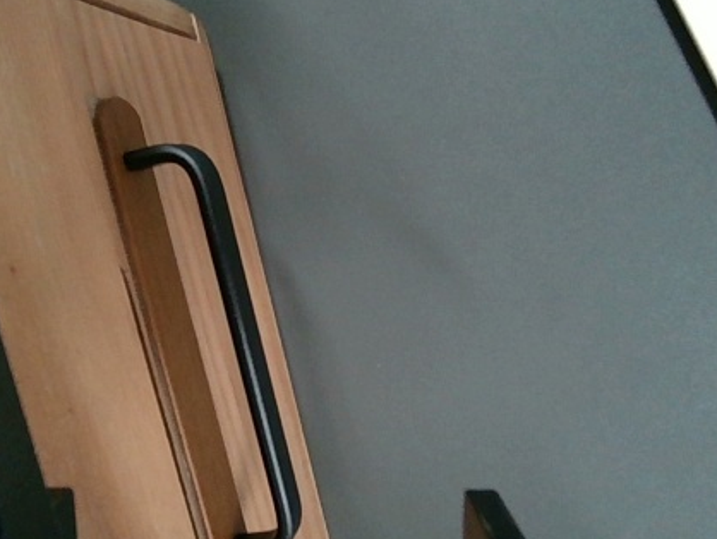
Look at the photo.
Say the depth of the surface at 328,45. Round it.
35 centimeters
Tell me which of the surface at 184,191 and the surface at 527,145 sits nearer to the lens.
The surface at 184,191
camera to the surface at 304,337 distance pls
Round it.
39 centimeters
